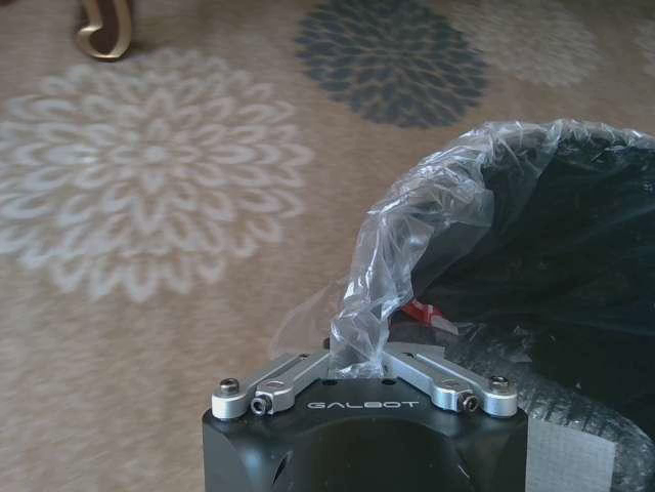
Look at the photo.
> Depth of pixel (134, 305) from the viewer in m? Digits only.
0.478
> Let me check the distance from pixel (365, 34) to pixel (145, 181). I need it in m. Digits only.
0.507
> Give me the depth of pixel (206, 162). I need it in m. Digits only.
0.585
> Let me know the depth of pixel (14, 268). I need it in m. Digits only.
0.475
